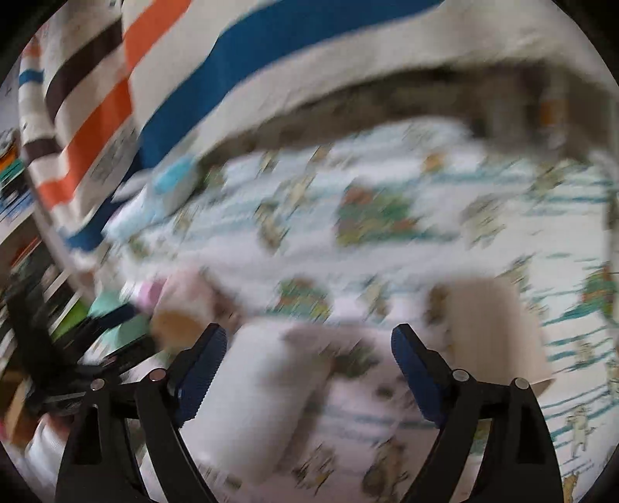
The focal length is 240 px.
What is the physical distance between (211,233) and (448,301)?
0.895ft

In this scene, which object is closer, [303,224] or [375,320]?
[303,224]

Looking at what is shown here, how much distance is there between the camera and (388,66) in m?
0.145

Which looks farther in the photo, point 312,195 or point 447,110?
point 447,110

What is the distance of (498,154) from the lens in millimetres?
133

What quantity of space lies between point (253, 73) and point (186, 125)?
6.11 inches

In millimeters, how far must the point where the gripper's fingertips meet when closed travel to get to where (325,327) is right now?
137

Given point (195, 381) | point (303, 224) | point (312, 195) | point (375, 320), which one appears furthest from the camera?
point (375, 320)

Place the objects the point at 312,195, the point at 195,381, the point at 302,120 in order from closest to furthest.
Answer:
the point at 195,381 < the point at 312,195 < the point at 302,120

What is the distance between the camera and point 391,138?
0.720 ft

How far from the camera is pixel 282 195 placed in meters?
0.206

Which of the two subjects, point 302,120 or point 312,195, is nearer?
point 312,195

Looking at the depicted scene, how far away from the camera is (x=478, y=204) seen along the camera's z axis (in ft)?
0.507

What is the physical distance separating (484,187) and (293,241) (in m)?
0.182

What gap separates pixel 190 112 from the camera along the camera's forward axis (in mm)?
243

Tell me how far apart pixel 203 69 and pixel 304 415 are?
37.8 centimetres

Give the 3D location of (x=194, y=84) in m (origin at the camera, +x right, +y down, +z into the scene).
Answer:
(-0.141, -0.217, 0.206)

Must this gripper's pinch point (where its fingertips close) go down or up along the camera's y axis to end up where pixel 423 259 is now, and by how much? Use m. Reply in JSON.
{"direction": "up", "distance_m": 0.038}

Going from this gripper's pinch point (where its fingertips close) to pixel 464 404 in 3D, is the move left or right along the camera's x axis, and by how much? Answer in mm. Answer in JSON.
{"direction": "right", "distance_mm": 47}

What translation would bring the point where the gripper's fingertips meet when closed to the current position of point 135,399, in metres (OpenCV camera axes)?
(-0.060, 0.010, -0.076)

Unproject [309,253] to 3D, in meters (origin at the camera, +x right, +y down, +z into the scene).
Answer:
(0.000, -0.008, 0.237)

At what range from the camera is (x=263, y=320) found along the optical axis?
29.7 cm

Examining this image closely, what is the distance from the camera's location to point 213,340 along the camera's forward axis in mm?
102

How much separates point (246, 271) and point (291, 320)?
0.082m

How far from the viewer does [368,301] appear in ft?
0.825

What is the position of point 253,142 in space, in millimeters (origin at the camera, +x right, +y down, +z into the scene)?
(-88, -188, 337)

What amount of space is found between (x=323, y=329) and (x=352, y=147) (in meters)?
0.203
